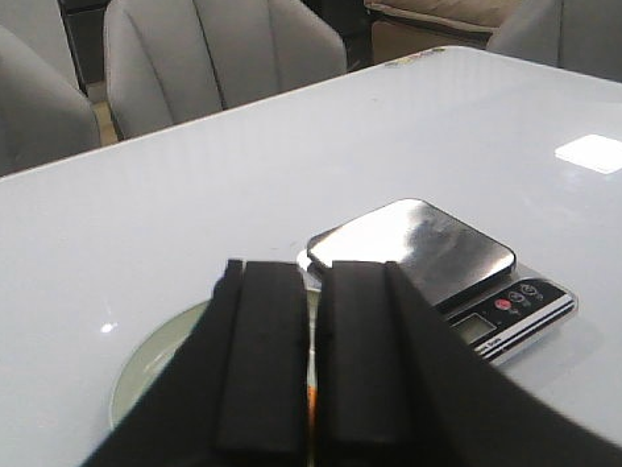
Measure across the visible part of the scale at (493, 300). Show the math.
Real span ≈ 20.0 cm
Opposite edges: (338, 226), (554, 325)
Apparent span = √((554 − 338)² + (325 − 226)²) = 238 px
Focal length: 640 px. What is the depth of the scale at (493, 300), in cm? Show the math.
Distance = focal length × real span / apparent span = 640 × 20.0 / 238 = 53.8 cm
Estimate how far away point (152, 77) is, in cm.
120.4
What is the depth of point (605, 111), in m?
0.875
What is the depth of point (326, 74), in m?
1.294
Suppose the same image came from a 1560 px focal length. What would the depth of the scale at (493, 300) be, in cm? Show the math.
Distance = focal length × real span / apparent span = 1560 × 20.0 / 238 = 131.1 cm
